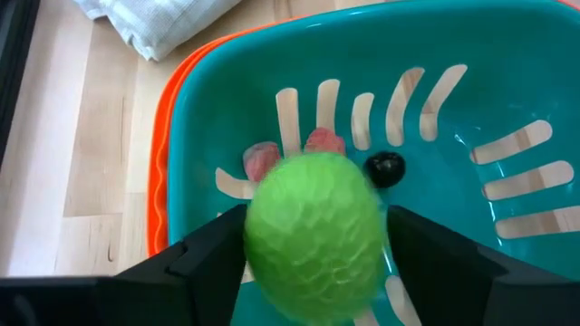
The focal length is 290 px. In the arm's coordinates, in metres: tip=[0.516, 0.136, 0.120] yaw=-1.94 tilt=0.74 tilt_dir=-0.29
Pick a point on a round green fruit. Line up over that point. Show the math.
Round green fruit: at (314, 234)
Where the gripper would land: (319, 217)
Gap right in the picture ≈ -0.003 m
Gap up in the picture ≈ -0.012 m
Picture right, in the arm's axes = (cos(yaw), sin(yaw)) = (cos(-1.94), sin(-1.94)) = (-0.361, -0.933)
Picture up, in the arm's axes = (-sin(yaw), cos(yaw)) = (0.933, -0.361)
Move = gap right × picture right + gap up × picture up = -0.003 × (-0.361, -0.933) + (-0.012) × (0.933, -0.361) = (-0.010, 0.007) m
Target = tip + move = (0.516, 0.136) + (-0.010, 0.007) = (0.506, 0.143) m
Length of the move = √((-0.010)² + 0.007²) = 0.012 m
Already lined up (within 0.02 m)? 0.012 < 0.02, so yes
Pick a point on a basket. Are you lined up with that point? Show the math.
Basket: at (471, 82)
Where the gripper would land: (319, 217)
Gap right in the picture ≈ 0.101 m
Gap up in the picture ≈ 0.096 m
Picture right, in the arm's axes = (cos(yaw), sin(yaw)) = (cos(-1.94), sin(-1.94)) = (-0.361, -0.933)
Picture up, in the arm's axes = (-sin(yaw), cos(yaw)) = (0.933, -0.361)
Move = gap right × picture right + gap up × picture up = 0.101 × (-0.361, -0.933) + 0.096 × (0.933, -0.361) = (0.053, -0.129) m
Target = tip + move = (0.516, 0.136) + (0.053, -0.129) = (0.569, 0.007) m
Length of the move = √(0.053² + (-0.129)²) = 0.139 m
Lined up (within 0.02 m)? 0.139 ≥ 0.02, so no
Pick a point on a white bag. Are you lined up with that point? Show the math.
White bag: at (149, 23)
Where the gripper would land: (319, 217)
Gap right in the picture ≈ -0.122 m
Gap up in the picture ≈ 0.159 m
Picture right, in the arm's axes = (cos(yaw), sin(yaw)) = (cos(-1.94), sin(-1.94)) = (-0.361, -0.933)
Picture up, in the arm's axes = (-sin(yaw), cos(yaw)) = (0.933, -0.361)
Move = gap right × picture right + gap up × picture up = -0.122 × (-0.361, -0.933) + 0.159 × (0.933, -0.361) = (0.192, 0.056) m
Target = tip + move = (0.516, 0.136) + (0.192, 0.056) = (0.708, 0.192) m
Length of the move = √(0.192² + 0.056²) = 0.200 m
Lined up (within 0.02 m)? 0.200 ≥ 0.02, so no
